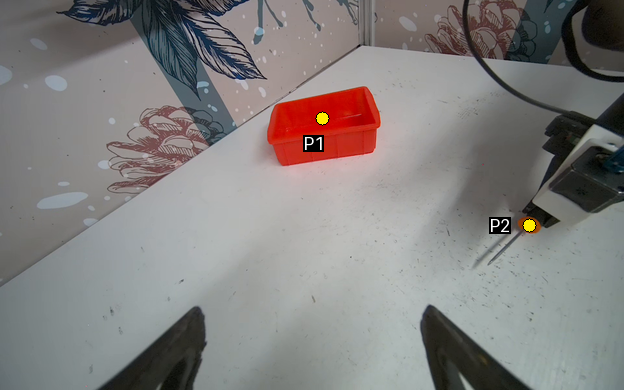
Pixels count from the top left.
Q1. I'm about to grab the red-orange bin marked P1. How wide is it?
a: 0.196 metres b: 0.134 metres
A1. a

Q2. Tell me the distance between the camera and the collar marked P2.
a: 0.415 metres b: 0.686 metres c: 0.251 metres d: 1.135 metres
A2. c

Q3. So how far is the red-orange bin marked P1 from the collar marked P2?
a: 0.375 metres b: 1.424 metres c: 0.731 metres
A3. a

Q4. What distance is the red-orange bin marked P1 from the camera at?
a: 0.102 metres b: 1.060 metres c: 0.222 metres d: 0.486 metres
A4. d

